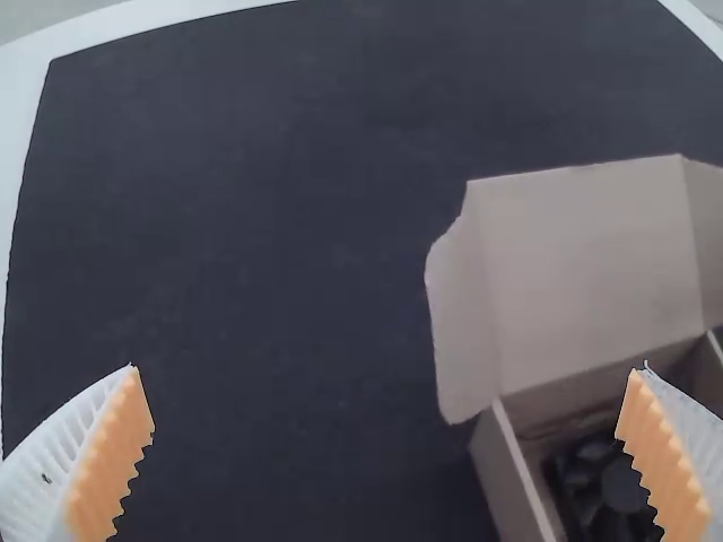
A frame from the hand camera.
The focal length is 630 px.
Which sits further from the lens, the spot at <294, 303> or the spot at <611, 213>? the spot at <294, 303>
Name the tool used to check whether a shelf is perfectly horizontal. A spirit level
I want to know how far the box at <565, 282> is from the camera. (in cm) about 36.1 centimeters
Is the spot at <141, 51> farther from the camera than the spot at <211, 286>, or is it the other way around? the spot at <141, 51>
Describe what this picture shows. An open cardboard box with dark contents sits on a dark surface at the lower right, with two white and orange gripper fingers at the edges of the view.
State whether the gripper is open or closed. The gripper is open, with its two fingers wide apart.
how far away is the spot at <264, 507> from the camera in this shot
(in cm) about 40.0 centimeters
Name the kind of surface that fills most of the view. A flat, dark surface with a white border
